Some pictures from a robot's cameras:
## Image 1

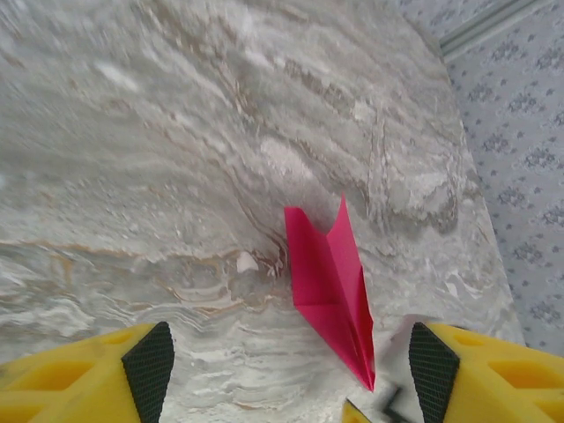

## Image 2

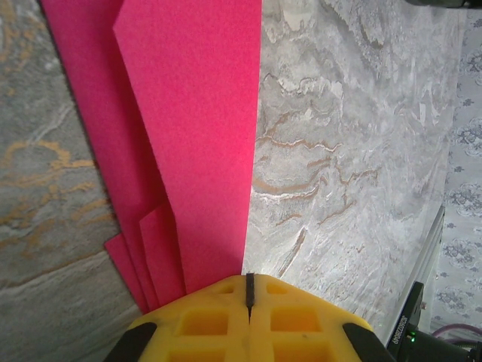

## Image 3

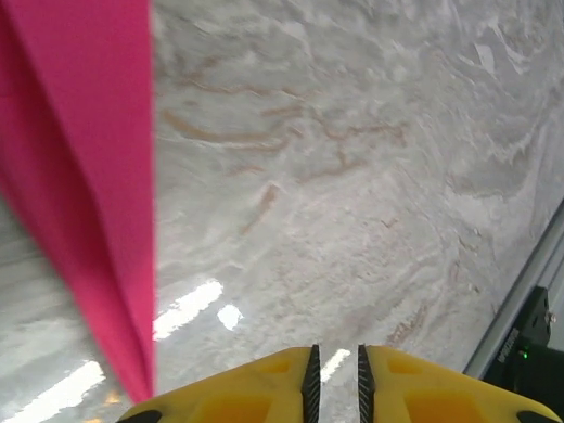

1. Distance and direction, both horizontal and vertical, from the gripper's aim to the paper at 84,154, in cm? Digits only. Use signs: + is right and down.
(-6.9, -3.6)
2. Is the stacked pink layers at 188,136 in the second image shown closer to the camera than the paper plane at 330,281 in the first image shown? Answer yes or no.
yes
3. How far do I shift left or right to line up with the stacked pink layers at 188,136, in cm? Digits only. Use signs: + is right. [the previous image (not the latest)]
-1.4
